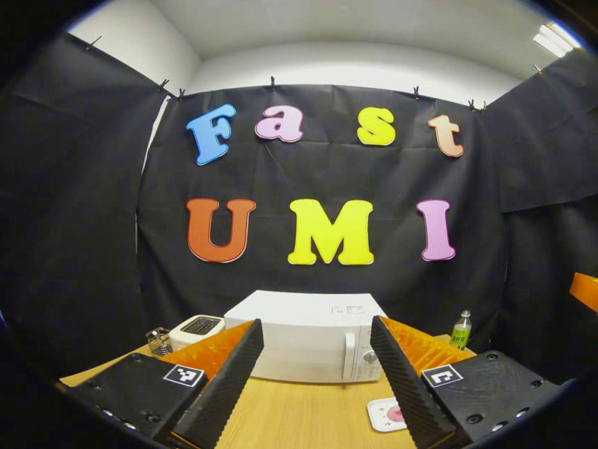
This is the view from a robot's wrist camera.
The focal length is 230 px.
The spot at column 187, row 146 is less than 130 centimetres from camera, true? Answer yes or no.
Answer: Yes
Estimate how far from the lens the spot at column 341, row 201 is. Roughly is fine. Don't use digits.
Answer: Ninety-five centimetres
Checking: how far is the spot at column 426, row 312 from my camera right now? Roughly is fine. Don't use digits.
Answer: Eighty-three centimetres
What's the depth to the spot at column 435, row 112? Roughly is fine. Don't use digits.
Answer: Ninety-five centimetres
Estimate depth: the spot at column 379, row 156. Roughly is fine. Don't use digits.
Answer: Ninety-five centimetres
